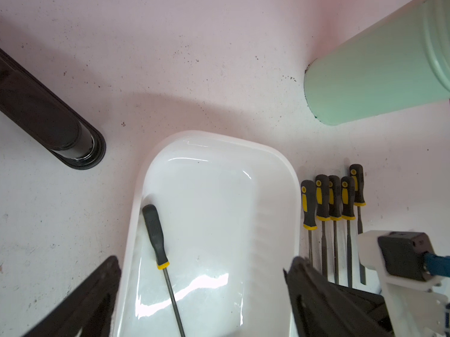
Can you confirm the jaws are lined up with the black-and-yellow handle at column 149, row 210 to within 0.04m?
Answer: no
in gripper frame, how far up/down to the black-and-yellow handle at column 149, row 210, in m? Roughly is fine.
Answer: 0.05 down
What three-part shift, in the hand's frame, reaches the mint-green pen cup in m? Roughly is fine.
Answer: 0.20 to the right, 0.07 up and 0.15 forward
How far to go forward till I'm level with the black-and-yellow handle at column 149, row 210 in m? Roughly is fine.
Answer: 0.10
